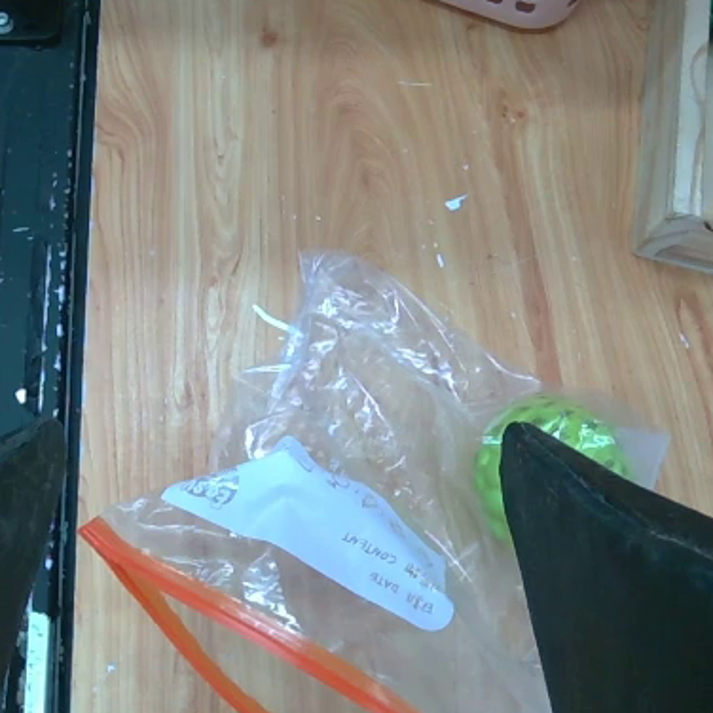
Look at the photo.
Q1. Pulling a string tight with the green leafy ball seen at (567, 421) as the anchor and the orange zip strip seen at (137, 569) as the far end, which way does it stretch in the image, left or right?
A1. Left

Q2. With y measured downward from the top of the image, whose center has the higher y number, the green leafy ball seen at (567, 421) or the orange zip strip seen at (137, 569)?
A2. The orange zip strip

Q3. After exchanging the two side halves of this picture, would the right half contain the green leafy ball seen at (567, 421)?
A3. No

